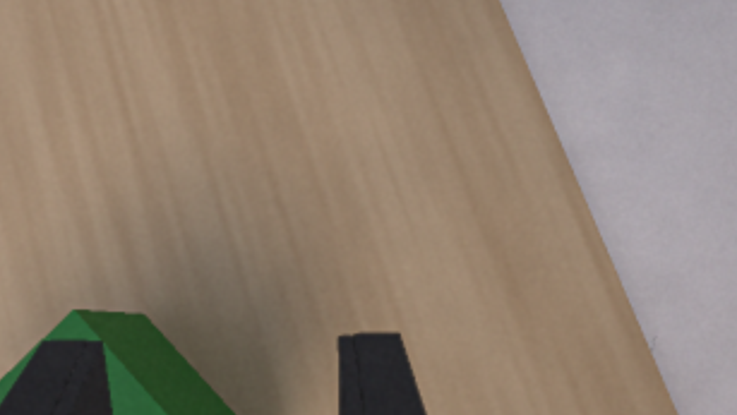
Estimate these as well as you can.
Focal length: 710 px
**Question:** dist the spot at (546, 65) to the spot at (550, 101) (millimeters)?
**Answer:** Straight line: 9 mm.

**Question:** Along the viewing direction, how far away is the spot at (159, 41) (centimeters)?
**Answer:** It's roughly 17.1 cm from the lens.

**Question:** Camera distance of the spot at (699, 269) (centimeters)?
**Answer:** 16.9 cm.

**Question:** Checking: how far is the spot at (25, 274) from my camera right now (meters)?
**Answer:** Around 0.160 m.

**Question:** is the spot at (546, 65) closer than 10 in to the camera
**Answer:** Yes

